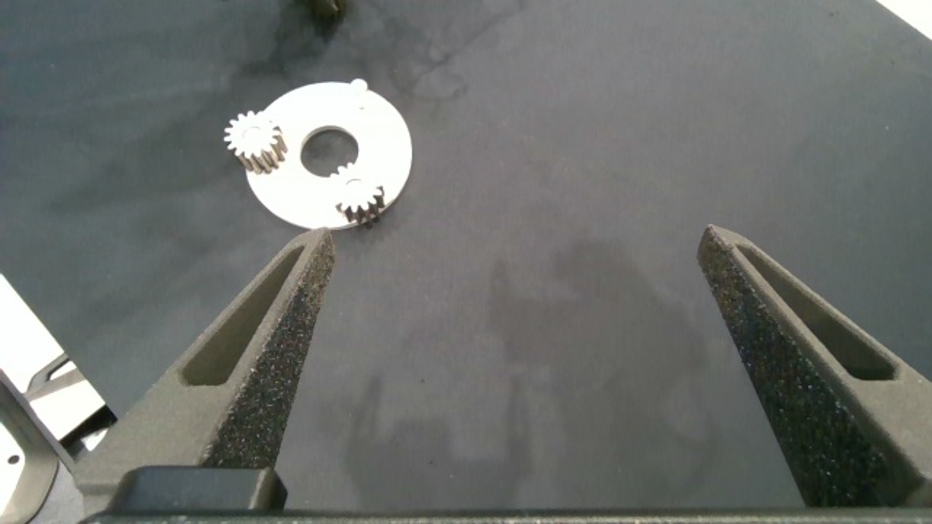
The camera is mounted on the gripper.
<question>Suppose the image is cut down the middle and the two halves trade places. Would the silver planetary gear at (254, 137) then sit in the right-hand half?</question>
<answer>Yes.</answer>
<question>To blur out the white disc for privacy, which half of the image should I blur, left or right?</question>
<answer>Left.</answer>
